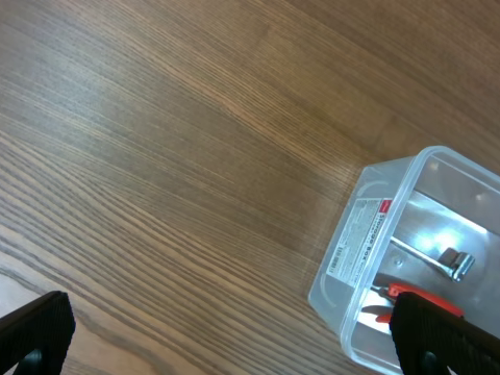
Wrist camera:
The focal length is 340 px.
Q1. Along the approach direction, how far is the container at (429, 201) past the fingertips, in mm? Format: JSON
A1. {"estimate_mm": 261}

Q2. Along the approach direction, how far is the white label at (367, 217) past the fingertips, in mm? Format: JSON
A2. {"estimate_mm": 188}

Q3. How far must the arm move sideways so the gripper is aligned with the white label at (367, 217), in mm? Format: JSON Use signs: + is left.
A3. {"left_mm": -118}

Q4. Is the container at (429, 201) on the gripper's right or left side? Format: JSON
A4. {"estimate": "right"}

